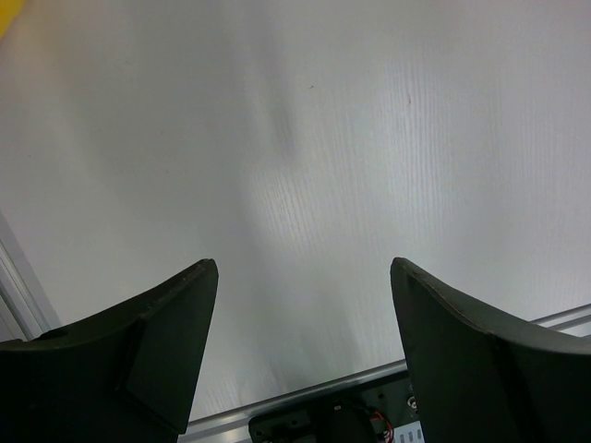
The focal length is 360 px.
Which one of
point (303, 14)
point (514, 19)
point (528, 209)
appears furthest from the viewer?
point (528, 209)

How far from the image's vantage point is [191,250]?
0.321 metres

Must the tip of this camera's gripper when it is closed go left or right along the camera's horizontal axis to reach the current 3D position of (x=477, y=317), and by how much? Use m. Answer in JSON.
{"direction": "right", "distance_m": 0.041}

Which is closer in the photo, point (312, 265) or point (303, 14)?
point (303, 14)

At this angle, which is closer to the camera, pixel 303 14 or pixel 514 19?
pixel 303 14

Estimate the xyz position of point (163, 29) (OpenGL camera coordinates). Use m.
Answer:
(-0.100, 0.142, -0.263)

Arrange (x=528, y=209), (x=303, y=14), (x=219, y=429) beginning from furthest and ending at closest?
(x=219, y=429)
(x=528, y=209)
(x=303, y=14)

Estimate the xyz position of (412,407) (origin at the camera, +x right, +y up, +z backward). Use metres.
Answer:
(0.130, -0.215, -0.414)

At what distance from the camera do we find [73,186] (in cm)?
28.9

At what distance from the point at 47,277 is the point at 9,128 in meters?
0.125

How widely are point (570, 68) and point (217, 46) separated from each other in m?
0.310

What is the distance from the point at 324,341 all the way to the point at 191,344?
27.9cm

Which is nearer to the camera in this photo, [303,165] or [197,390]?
[303,165]

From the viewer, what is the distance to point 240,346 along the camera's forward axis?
1.188 feet

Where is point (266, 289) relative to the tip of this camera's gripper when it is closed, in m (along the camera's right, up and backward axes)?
(-0.033, -0.045, -0.196)

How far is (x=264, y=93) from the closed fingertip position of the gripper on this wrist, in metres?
0.188

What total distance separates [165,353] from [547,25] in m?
0.384

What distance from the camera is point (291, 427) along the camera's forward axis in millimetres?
400

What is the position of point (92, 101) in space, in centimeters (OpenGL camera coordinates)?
(-15.7, 9.2, -27.1)

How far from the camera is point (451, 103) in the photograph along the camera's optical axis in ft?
1.035

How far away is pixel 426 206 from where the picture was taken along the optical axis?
344mm

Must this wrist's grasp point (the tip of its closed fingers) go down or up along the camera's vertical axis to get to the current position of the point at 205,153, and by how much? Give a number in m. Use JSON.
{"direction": "up", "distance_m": 0.075}

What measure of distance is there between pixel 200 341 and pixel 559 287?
43.1 centimetres

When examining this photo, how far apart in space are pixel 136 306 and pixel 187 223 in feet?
0.744

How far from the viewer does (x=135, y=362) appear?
79mm

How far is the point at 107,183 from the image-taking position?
29.2 cm

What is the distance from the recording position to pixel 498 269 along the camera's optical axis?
15.05 inches
